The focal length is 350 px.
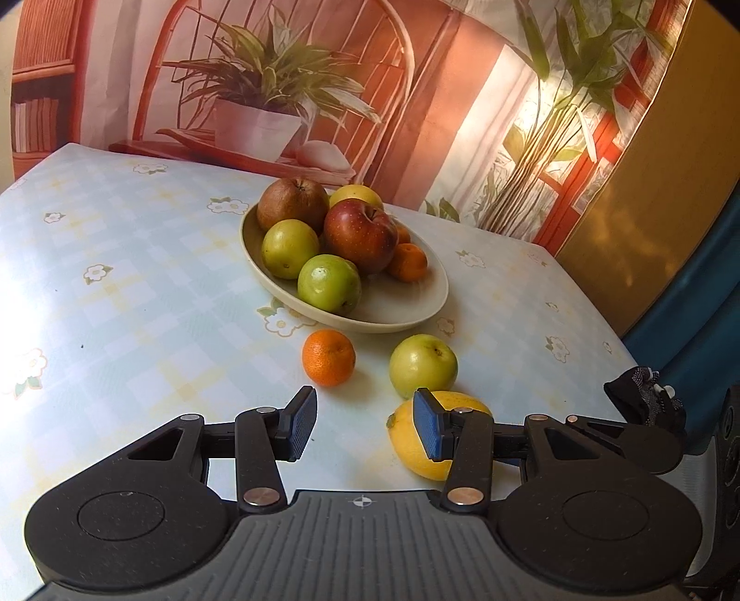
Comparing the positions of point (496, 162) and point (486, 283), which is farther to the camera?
point (496, 162)

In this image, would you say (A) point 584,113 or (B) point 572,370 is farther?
(A) point 584,113

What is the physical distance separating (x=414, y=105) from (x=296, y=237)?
1.223ft

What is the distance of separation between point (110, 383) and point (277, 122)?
17.41 inches

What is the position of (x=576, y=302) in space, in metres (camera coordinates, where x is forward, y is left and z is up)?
(0.489, -0.349, 0.017)

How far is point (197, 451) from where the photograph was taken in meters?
0.07

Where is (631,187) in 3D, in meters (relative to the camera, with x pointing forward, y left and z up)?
(0.571, -0.610, 0.285)

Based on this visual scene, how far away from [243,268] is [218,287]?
0.03m

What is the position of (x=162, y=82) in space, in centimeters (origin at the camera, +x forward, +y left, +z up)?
(37.1, 30.3, 35.0)

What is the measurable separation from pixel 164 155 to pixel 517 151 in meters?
0.62

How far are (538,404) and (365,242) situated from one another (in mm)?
213

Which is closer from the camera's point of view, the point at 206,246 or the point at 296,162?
the point at 206,246

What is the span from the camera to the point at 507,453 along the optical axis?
0.295 ft

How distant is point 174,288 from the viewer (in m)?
0.23

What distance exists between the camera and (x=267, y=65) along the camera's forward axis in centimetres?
39.1

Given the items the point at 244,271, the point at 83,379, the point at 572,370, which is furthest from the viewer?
the point at 572,370

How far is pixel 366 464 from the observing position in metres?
0.19

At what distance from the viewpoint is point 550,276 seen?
0.52 m

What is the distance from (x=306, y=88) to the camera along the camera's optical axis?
16.72 inches

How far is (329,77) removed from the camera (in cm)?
41.8

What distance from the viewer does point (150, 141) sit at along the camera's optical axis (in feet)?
1.44

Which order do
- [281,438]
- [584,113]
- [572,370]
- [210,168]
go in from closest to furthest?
1. [281,438]
2. [572,370]
3. [210,168]
4. [584,113]

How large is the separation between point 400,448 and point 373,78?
1.611ft
